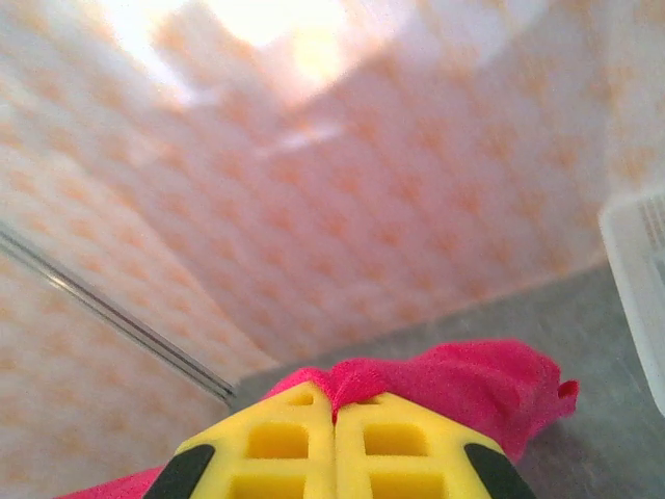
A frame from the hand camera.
<question>Which is farther away in this picture, the point at column 236, row 260 or the point at column 401, row 45?</question>
<answer>The point at column 236, row 260.</answer>
<question>Tell me the distance between the camera and the point at column 249, row 114. Roughly is fine.</question>
<answer>0.58 metres.</answer>
<question>Distance of the point at column 401, row 45 relative to the point at column 286, row 126? Roughly is fine.</question>
<answer>0.19 metres.</answer>
<question>I'd like the distance from the camera to the point at column 65, row 72. Roughly is fine.</question>
<answer>0.57 metres.</answer>
<question>How far away does the point at column 81, row 191 sit from the point where this was shot? Roughly is fine.</question>
<answer>0.71 metres.</answer>
<question>Camera distance of the point at column 130, row 347? Roughly is fine.</question>
<answer>0.93 metres.</answer>
